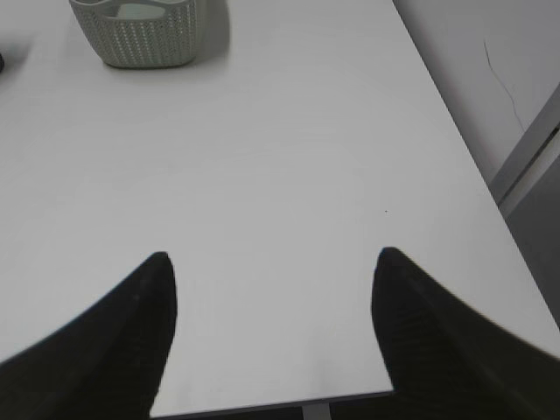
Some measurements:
If the end effector should aim straight at the basket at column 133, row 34, what in-plane move is needed?
152 mm left / 36 mm up

Along the gripper's forward direction, how far do the fingertips have left to the basket?
around 415 mm

